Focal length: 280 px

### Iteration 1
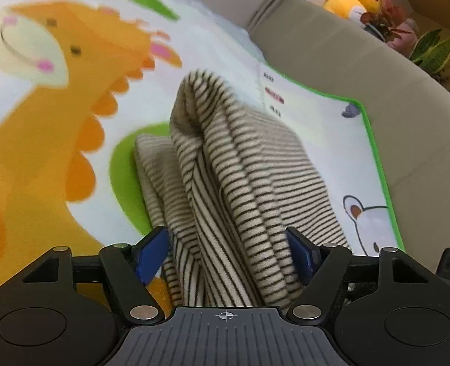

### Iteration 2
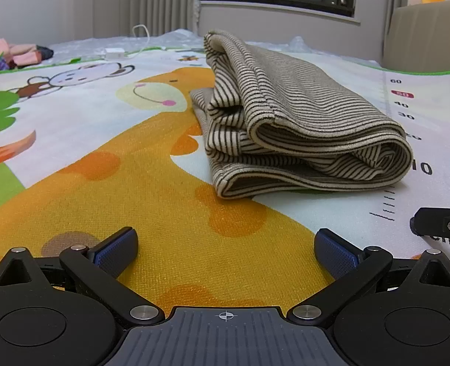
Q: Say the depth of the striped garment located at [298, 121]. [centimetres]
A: 16.5 cm
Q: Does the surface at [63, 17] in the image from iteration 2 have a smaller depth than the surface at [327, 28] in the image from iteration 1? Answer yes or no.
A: no
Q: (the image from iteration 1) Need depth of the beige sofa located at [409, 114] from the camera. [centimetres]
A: 49.7 cm
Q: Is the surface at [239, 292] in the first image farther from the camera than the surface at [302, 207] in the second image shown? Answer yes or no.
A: no
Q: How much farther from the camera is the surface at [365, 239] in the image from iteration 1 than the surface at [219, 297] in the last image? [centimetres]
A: 27.8 cm
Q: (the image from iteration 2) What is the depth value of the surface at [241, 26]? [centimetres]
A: 194.8 cm
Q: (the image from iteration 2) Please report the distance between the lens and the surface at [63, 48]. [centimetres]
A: 101.5 cm
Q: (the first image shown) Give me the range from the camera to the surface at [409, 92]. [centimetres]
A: 50.7 cm
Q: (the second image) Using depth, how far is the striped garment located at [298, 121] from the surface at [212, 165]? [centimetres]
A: 7.4 cm
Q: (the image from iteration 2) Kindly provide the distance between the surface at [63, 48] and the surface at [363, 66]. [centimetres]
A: 125.1 cm
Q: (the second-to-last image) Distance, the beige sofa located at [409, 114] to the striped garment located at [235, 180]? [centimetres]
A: 56.8 cm
